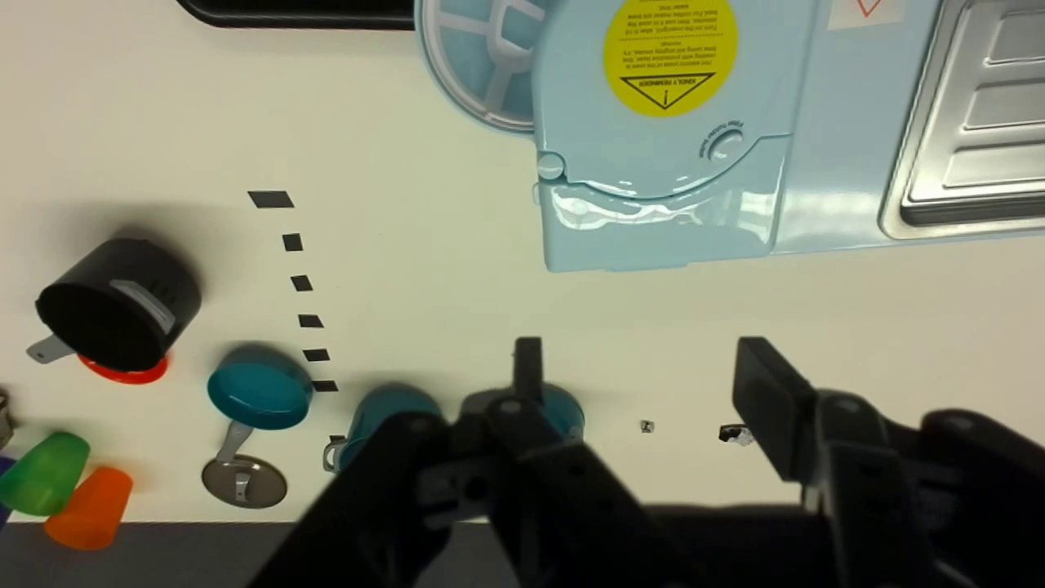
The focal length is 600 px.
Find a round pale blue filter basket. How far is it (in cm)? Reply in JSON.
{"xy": [482, 73], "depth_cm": 34.3}
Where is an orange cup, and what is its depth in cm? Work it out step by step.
Position in the image: (89, 507)
Endpoints: (73, 492), (116, 530)
Apparent size = √((116 - 73)² + (530 - 492)²) = 57 px
Real size ≈ 7.6 cm
Depth = focal length × real size / apparent size = 600 × 7.6 / 57 = 80.0 cm
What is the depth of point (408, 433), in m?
0.11
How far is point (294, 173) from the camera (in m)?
0.57
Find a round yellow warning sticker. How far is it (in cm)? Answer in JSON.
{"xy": [671, 54], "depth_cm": 29.7}
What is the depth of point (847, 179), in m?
0.34
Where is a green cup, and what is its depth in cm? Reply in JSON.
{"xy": [45, 474], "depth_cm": 74.7}
